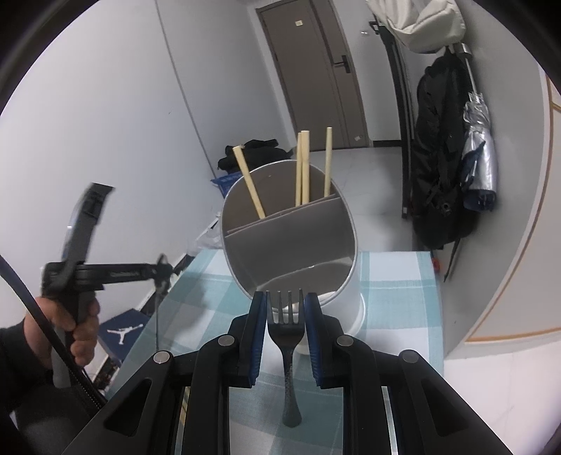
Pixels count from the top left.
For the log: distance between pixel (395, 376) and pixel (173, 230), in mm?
About 1200 mm.
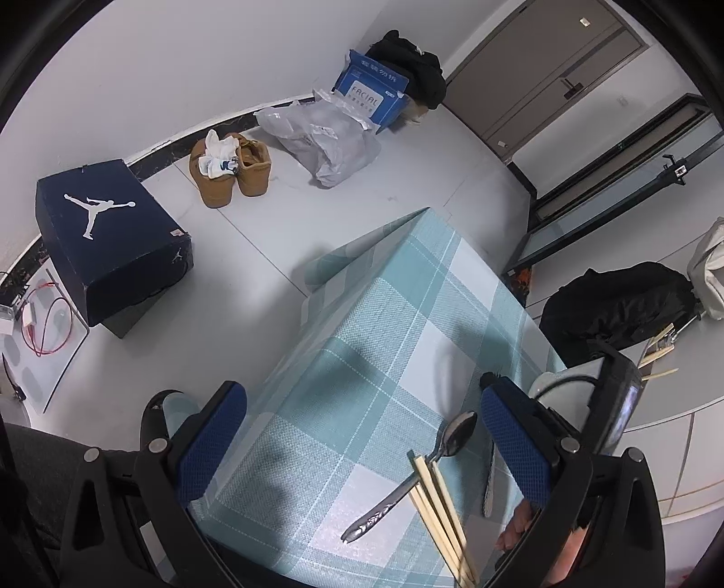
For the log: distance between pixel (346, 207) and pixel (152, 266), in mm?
About 605 mm.
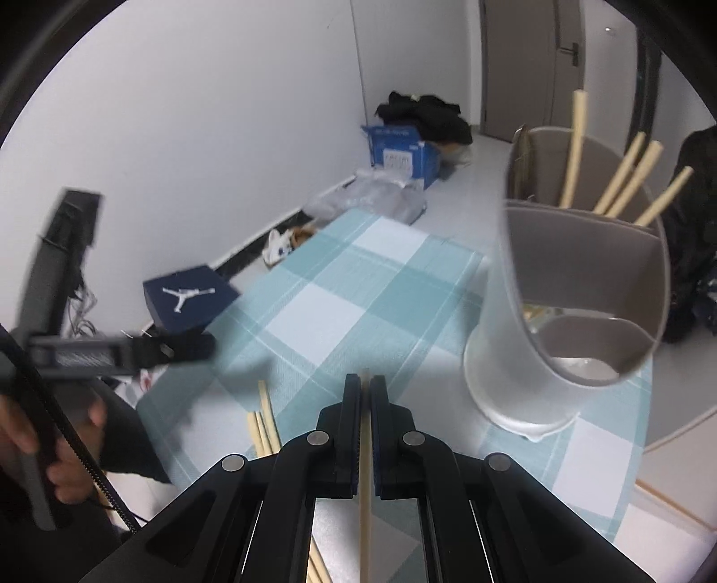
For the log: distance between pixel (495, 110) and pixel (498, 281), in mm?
About 2507 mm.
